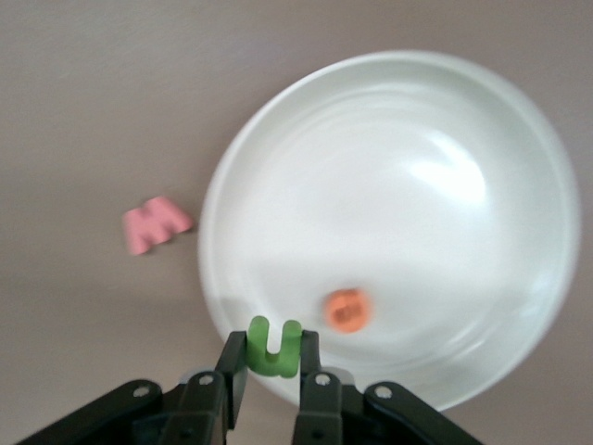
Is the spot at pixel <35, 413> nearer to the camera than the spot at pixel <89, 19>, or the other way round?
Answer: spot at pixel <89, 19>
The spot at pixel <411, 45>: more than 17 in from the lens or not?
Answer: no
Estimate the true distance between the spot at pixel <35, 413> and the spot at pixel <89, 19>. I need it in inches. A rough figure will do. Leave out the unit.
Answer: 9
